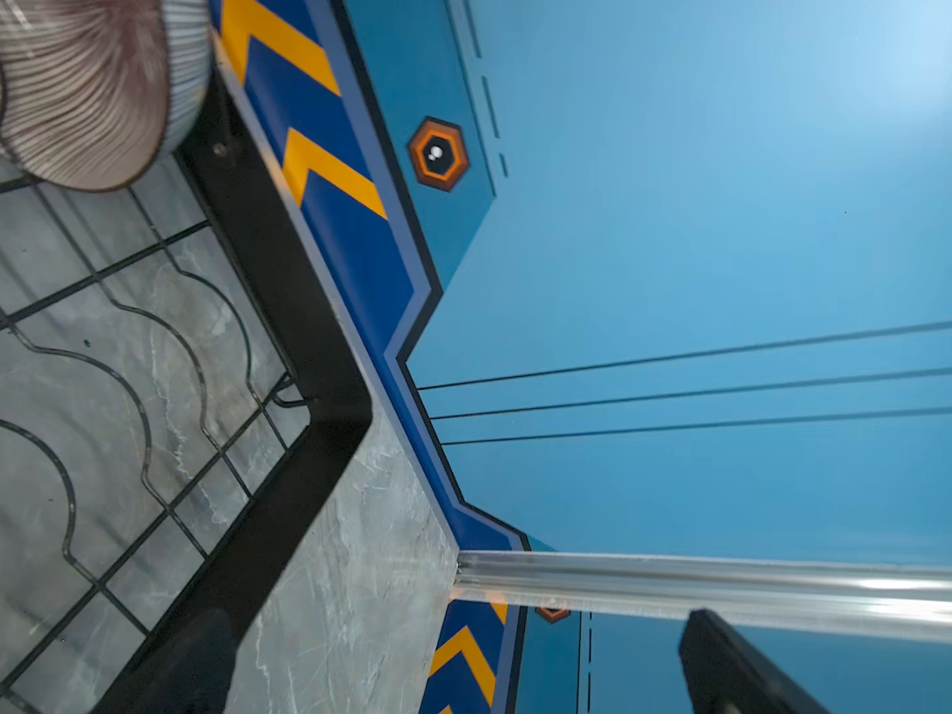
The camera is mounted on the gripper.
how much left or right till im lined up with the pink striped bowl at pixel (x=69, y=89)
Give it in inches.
6.1in left
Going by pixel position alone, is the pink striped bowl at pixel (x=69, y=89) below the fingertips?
no
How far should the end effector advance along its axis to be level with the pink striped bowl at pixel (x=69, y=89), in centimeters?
around 14.5cm
